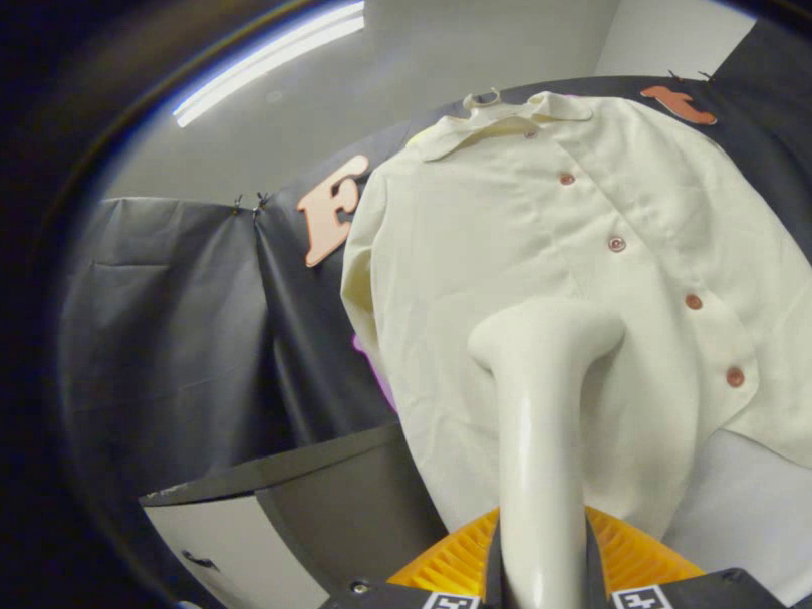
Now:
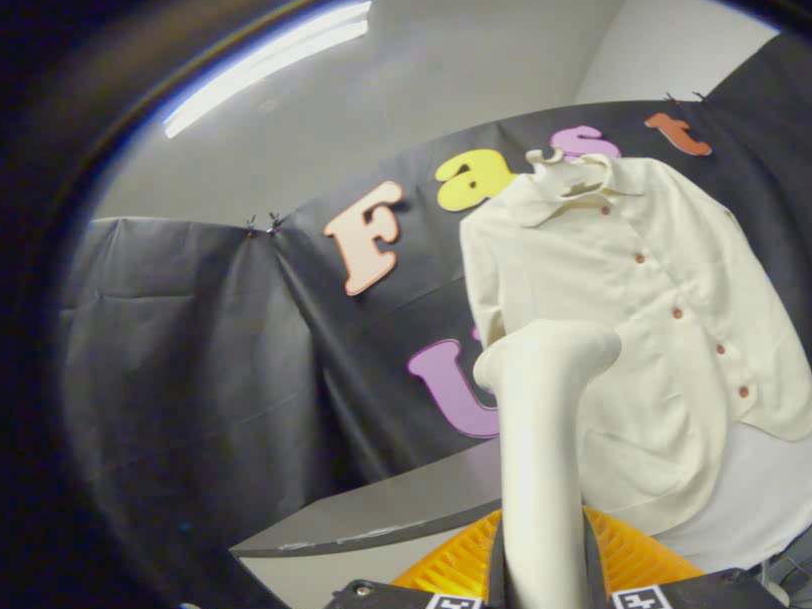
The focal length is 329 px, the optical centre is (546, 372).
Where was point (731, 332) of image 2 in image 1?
[713, 279]
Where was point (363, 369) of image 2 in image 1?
[312, 344]
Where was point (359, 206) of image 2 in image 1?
[330, 180]
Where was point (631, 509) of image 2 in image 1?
hidden
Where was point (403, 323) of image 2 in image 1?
hidden
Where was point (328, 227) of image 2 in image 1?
[301, 202]
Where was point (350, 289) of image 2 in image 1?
[309, 260]
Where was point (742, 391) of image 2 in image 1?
[732, 376]
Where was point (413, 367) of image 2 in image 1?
[357, 342]
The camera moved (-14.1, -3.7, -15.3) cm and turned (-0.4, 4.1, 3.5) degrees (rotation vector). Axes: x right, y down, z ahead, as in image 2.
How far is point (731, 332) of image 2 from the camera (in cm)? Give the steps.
Same point in image 1: (713, 279)
Lens distortion: too large to triangulate
Estimated depth ≈ 41.0 cm
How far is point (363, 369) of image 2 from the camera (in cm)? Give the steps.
Same point in image 1: (312, 344)
Lens distortion: too large to triangulate
Estimated depth ≈ 75.1 cm
